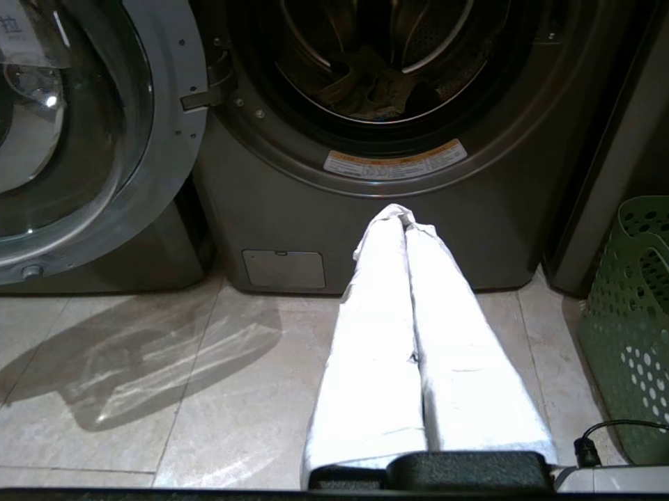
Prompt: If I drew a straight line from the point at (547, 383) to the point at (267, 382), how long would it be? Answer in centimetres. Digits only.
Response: 53.4

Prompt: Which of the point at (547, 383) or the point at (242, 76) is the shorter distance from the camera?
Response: point at (242, 76)

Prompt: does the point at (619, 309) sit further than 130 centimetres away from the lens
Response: No

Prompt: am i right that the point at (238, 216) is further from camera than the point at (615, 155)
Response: Yes

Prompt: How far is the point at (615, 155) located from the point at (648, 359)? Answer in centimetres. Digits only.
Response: 33.2

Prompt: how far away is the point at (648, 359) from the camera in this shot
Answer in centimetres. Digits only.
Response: 61.3

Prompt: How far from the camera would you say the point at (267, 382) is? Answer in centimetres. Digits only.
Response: 87.8

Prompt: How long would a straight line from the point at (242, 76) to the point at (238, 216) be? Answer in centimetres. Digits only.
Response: 25.9

